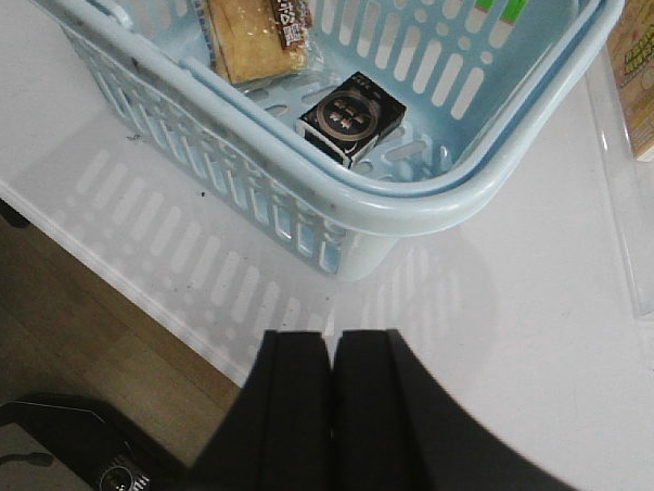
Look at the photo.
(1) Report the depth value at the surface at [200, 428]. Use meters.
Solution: 1.122 m
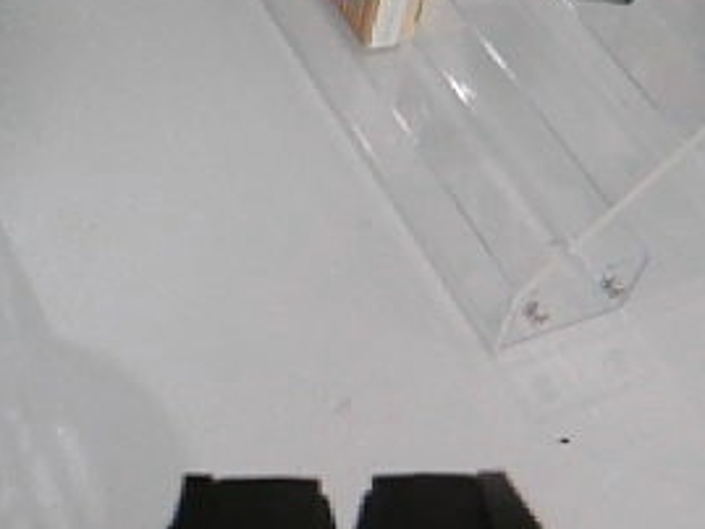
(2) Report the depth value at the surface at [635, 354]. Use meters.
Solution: 0.438 m
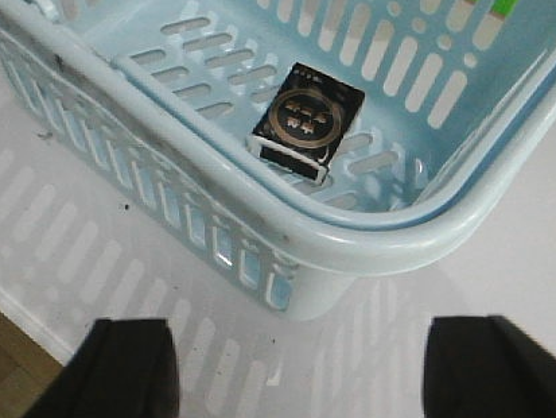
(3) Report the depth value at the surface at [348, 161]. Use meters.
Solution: 0.451 m
